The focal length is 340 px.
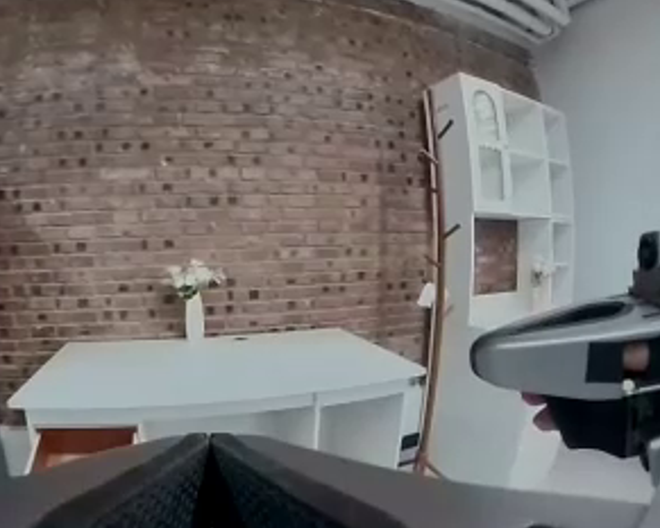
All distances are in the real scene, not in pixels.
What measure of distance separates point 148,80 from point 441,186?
1.289 meters

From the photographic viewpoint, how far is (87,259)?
1.121m

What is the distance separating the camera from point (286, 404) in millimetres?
926

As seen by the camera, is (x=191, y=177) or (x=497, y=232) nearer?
(x=191, y=177)

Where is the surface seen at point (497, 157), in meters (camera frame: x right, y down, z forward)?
(0.866, -0.524, 1.744)

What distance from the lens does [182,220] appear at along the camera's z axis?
4.281 ft

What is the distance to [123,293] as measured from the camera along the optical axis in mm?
1199

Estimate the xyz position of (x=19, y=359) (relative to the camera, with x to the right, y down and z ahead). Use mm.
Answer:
(-1244, 412, 985)

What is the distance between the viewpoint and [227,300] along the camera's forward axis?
55.65 inches

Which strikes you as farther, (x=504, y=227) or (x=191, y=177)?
(x=504, y=227)

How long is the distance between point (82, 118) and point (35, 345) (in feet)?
3.268

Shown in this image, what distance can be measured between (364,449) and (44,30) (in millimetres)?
2249

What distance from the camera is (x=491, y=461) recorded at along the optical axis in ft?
4.545

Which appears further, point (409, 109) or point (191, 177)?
point (409, 109)

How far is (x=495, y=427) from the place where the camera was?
1.397 metres

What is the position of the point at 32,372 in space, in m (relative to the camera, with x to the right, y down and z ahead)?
(-1.195, 0.474, 1.015)

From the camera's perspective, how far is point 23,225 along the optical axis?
0.984 meters

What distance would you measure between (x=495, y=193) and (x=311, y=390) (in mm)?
1368

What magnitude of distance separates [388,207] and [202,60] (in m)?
1.134

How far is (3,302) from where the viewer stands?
3.116 feet

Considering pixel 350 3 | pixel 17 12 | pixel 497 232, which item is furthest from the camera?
pixel 497 232

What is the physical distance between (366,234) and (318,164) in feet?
1.350

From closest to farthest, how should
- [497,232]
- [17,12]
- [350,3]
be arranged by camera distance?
1. [17,12]
2. [350,3]
3. [497,232]
